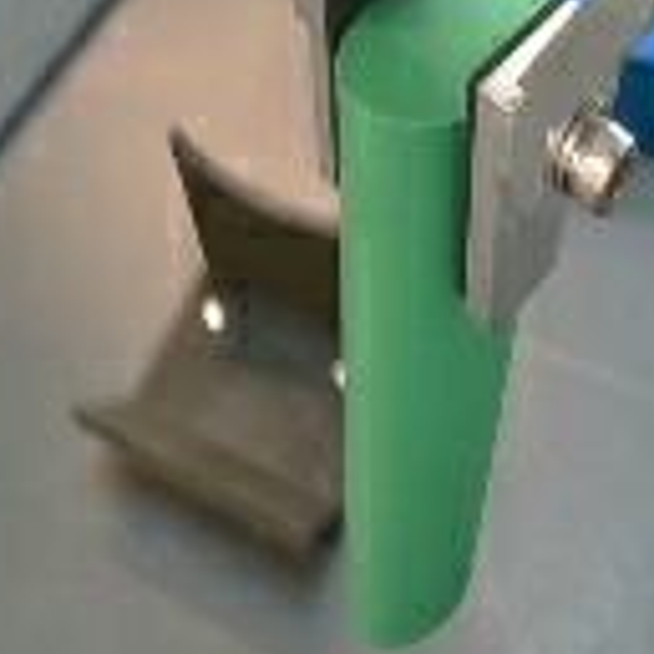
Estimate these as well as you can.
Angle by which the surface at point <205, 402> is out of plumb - 90 degrees
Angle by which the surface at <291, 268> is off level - 87 degrees
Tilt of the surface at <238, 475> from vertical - 40 degrees
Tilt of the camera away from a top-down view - 38 degrees
